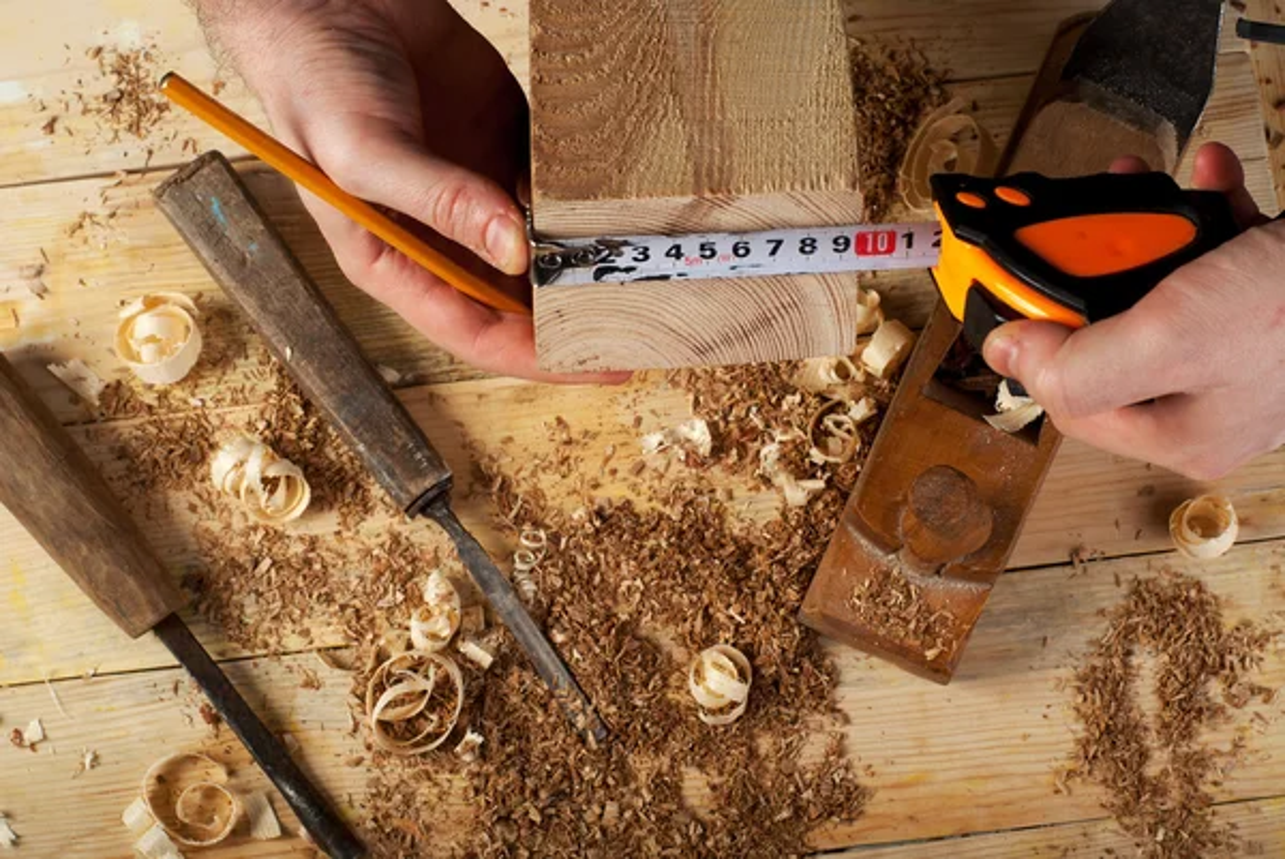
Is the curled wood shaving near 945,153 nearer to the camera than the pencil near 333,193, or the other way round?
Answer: pencil
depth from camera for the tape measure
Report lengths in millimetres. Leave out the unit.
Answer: 547
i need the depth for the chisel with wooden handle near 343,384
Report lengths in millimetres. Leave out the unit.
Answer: 671
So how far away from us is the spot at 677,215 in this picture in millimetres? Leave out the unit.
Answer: 537
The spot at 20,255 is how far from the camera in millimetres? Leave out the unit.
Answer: 713
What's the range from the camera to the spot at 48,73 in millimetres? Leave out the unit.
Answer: 723
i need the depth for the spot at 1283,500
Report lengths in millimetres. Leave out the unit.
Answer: 702
